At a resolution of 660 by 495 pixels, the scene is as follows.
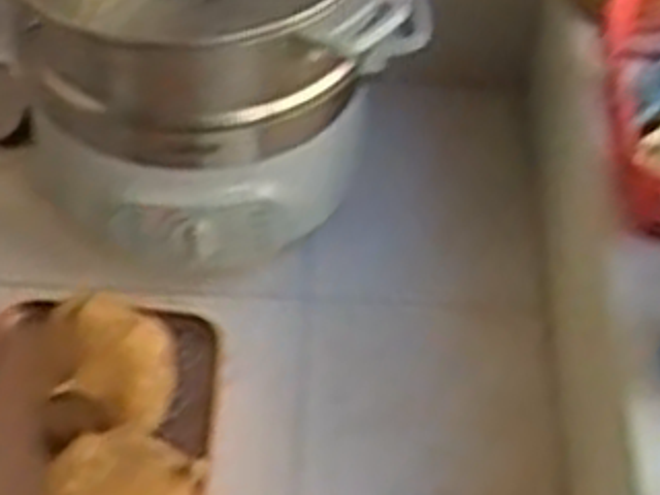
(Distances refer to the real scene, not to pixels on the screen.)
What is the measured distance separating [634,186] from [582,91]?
179mm

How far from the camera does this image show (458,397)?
1.100m

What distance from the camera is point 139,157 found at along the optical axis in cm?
110.2

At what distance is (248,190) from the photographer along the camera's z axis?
3.613 ft

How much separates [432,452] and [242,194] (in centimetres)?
24.4

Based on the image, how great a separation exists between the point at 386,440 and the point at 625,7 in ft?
1.226

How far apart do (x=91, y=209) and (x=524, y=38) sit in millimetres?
393

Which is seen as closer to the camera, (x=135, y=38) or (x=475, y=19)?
(x=135, y=38)

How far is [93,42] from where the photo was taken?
1.037 m

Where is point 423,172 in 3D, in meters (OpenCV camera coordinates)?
(0.077, -0.062, 1.202)

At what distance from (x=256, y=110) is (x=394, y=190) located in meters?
0.167

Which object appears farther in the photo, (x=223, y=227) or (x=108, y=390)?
(x=223, y=227)

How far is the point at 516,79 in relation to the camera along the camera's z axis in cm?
125.0

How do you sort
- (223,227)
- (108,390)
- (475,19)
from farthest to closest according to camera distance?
(475,19) → (223,227) → (108,390)

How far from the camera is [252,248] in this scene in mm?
1155

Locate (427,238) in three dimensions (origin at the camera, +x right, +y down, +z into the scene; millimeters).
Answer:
(79, -7, 1175)

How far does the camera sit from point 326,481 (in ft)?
3.514

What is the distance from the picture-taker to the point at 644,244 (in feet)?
3.246

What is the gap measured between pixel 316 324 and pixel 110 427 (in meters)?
0.231

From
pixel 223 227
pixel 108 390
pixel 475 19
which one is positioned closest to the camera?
pixel 108 390

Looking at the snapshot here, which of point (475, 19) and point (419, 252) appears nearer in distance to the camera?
point (419, 252)

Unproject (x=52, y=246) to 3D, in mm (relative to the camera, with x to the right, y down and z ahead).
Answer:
(-235, -1, 1193)

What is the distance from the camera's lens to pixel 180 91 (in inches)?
40.38
